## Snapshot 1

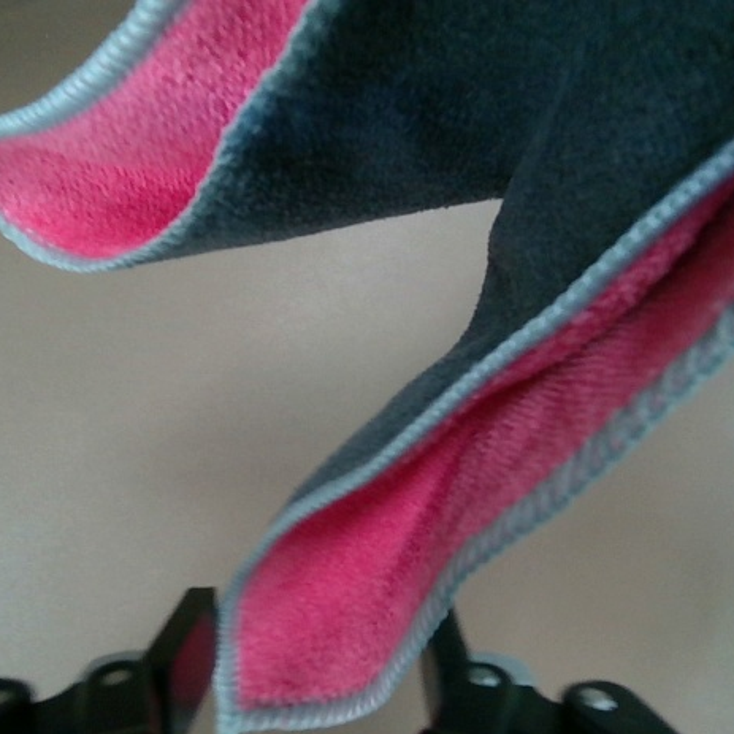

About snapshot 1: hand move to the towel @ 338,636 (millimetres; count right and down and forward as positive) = 6, 3, -4
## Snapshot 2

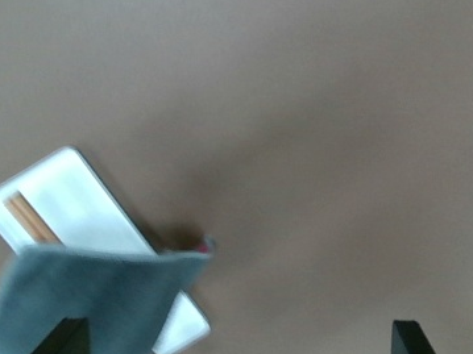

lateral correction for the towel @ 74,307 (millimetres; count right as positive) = -143
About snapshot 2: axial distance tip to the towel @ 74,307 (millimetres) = 215
